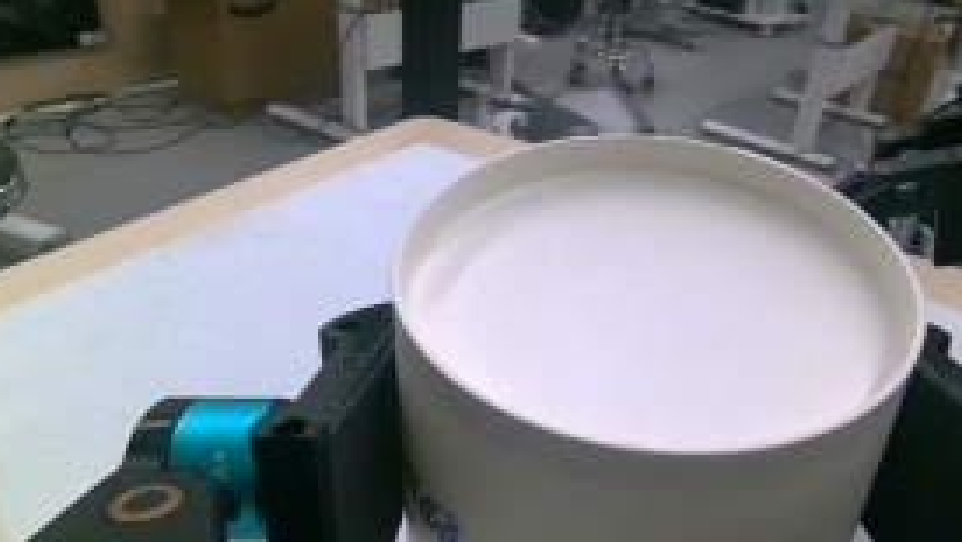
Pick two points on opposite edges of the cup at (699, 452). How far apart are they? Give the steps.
Real size ≈ 4.9 cm
Edges: (411, 452), (879, 452)
Size in the image = 879 - 411 = 468 px
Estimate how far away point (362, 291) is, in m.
0.438
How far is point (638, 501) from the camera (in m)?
0.070
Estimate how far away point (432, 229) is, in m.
0.090
